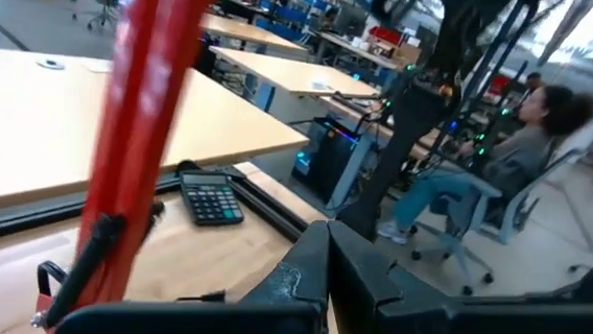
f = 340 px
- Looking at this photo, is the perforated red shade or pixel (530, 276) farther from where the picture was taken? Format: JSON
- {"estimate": null}
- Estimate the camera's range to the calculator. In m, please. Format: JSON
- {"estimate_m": 0.76}
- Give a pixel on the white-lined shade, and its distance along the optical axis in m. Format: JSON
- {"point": null, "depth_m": null}
